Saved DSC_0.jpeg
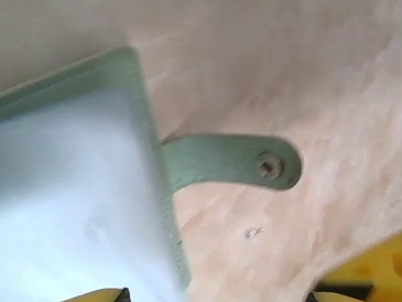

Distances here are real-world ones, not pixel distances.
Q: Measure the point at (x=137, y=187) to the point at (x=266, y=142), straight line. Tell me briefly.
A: Just about 4.7 centimeters.
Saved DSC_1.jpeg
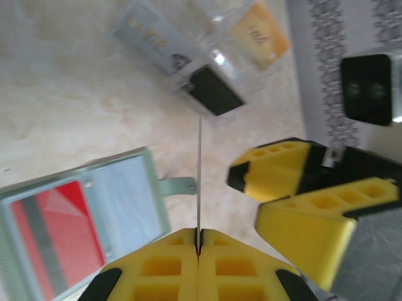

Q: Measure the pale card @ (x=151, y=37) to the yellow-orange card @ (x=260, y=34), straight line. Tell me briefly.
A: 14.3 centimeters
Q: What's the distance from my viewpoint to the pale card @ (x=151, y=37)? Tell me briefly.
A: 27.2 centimeters.
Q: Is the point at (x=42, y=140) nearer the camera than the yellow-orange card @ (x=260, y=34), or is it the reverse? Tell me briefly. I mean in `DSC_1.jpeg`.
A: The point at (x=42, y=140) is the nearer one.
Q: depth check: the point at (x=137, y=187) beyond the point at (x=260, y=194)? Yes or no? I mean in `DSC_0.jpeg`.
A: no
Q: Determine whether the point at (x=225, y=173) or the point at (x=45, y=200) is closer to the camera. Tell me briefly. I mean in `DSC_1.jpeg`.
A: The point at (x=45, y=200), I think.
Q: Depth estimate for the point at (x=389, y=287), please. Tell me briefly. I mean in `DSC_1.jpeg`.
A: That's 10.8 centimeters.
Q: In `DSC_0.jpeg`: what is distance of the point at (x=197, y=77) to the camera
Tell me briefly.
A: Maybe 16.9 centimeters.
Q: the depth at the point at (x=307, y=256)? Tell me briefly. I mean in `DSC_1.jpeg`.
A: Depth: 10.6 centimeters.
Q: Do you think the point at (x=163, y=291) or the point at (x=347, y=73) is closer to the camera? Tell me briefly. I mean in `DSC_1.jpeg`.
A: the point at (x=163, y=291)
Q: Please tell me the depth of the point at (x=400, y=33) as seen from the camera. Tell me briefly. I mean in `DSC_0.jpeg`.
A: Estimated at 29.8 centimeters.
